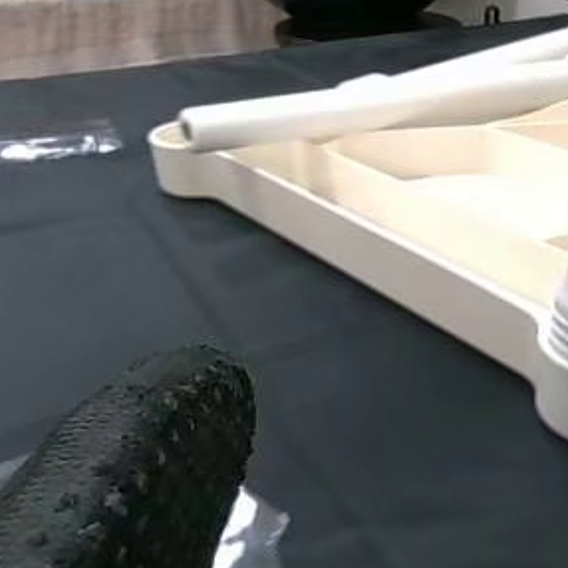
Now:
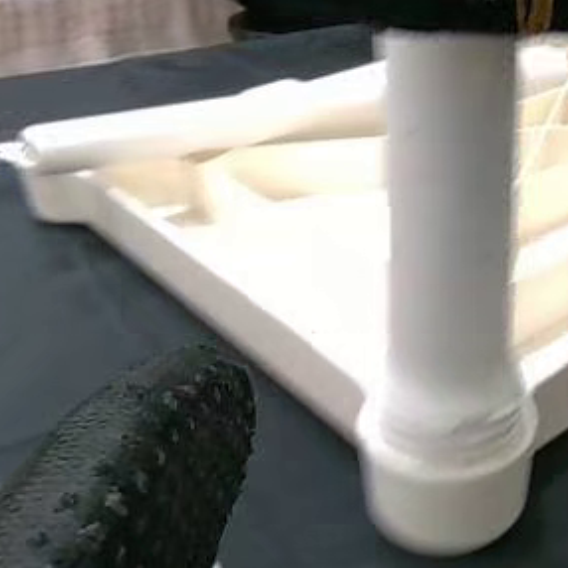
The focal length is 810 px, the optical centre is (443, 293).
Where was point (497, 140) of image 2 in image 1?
moved
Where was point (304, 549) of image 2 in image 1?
[362, 507]
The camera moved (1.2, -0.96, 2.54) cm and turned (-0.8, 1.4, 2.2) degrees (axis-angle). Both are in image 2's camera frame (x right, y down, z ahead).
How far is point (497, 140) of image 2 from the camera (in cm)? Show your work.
Match in image 1: it moved, so can't triangulate
Estimated depth ≈ 19.0 cm
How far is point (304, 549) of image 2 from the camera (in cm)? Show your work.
Match in image 1: (362, 507)
Lens distortion: small
Without the rotation = (362, 507) rotated by (0.8, -1.4, -2.2) degrees = (350, 499)
Shift in y = 499 - 549 = -50 px
Pixels from centre = 499 - 293 = 206 px
Depth = (focal length × move down - pixels from centre × move ahead) / shift = (810 × (-0.96) - 206 × 2.54) / (-50) = (-777.6 - 523.24) / (-50) = -1300.84 / (-50) = 26.0 cm
